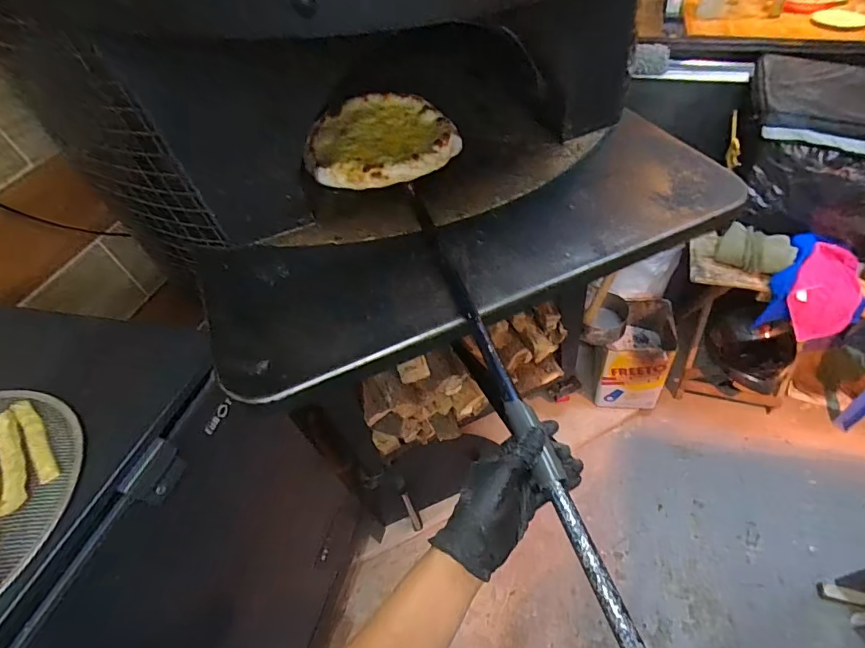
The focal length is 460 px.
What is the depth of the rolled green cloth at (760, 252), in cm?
124.6
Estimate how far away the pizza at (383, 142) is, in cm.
79.6
